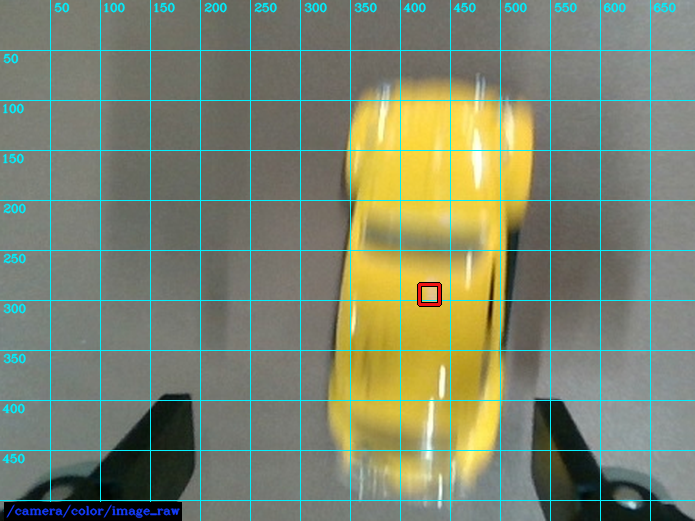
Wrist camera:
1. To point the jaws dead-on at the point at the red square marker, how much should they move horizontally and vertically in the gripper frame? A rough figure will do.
right: 2 centimetres, then up: 4 centimetres
